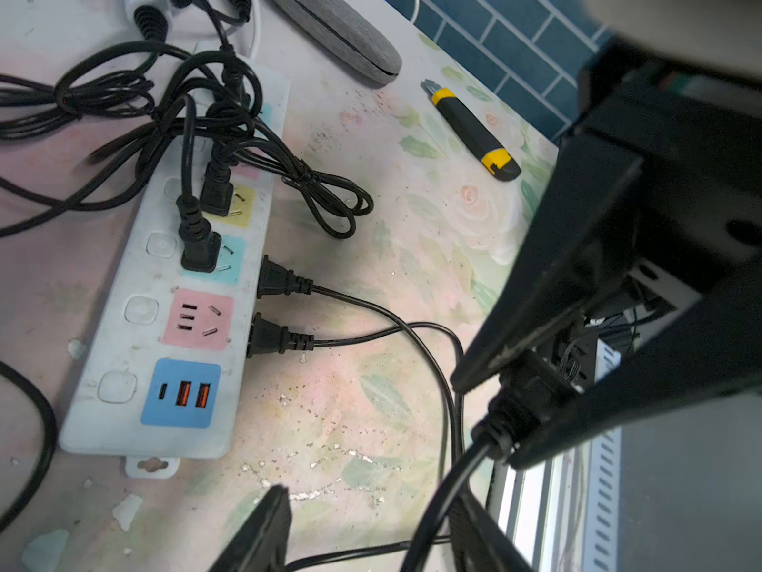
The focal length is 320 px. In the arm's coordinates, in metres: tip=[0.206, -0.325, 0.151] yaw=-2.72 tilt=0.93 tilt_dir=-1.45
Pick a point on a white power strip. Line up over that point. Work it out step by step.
White power strip: pixel (132, 346)
Where the gripper would land: (293, 469)
Offset right in the image ≈ -0.098 m
Offset up in the image ≈ 0.059 m
Image right, in the arm's axes = (cos(yaw), sin(yaw)) = (cos(-2.72), sin(-2.72)) = (-0.912, -0.409)
Image up, in the arm's axes = (-sin(yaw), cos(yaw)) = (0.409, -0.912)
Move = offset right * image right + offset up * image up = -0.098 * (-0.912, -0.409) + 0.059 * (0.409, -0.912) = (0.114, -0.014) m
New position = tip + move = (0.206, -0.325) + (0.114, -0.014) = (0.320, -0.339) m
Length of the move = sqrt(0.114^2 + (-0.014)^2) = 0.115 m
Lined up before moving (within 0.02 m)? 0.115 >= 0.02, so no
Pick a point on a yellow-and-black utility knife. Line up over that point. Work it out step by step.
Yellow-and-black utility knife: pixel (472, 132)
Where the gripper would land: (293, 469)
Offset right in the image ≈ 0.183 m
Offset up in the image ≈ 0.350 m
Image right, in the arm's axes = (cos(yaw), sin(yaw)) = (cos(-2.72), sin(-2.72)) = (-0.912, -0.409)
Image up, in the arm's axes = (-sin(yaw), cos(yaw)) = (0.409, -0.912)
Move = offset right * image right + offset up * image up = 0.183 * (-0.912, -0.409) + 0.350 * (0.409, -0.912) = (-0.024, -0.394) m
New position = tip + move = (0.206, -0.325) + (-0.024, -0.394) = (0.182, -0.719) m
Length of the move = sqrt((-0.024)^2 + (-0.394)^2) = 0.395 m
Lined up before moving (within 0.02 m)? 0.395 >= 0.02, so no
